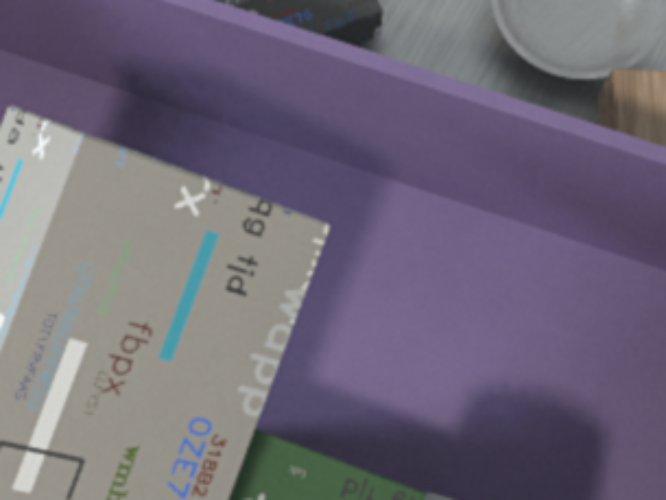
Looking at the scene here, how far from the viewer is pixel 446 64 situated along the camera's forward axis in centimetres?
63.1

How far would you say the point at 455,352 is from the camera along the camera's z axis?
23.37 inches

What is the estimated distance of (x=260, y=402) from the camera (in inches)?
17.49

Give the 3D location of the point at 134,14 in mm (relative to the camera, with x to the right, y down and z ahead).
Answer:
(-77, -91, 530)

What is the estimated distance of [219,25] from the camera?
1.678ft

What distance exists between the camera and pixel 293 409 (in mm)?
586

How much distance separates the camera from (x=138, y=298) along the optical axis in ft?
1.356

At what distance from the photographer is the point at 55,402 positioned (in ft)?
1.335

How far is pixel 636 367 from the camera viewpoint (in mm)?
593

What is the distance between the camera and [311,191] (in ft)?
2.006
